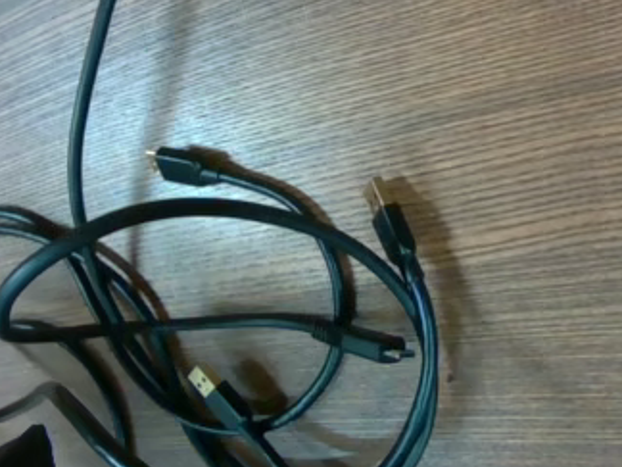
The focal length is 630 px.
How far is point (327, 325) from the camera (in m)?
0.245
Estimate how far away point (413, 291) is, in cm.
22.5
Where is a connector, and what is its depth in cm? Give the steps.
Position in the image: (181, 166)
Edge pixels: (153, 162), (215, 171)
Apparent size = sqrt((215 - 153)^2 + (171 - 162)^2) = 63 px
Physical size: about 2.7 cm
Distance from the camera = focal length * physical size / apparent size = 630 * 2.7 / 63 = 27.0 cm
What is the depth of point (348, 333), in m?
0.241
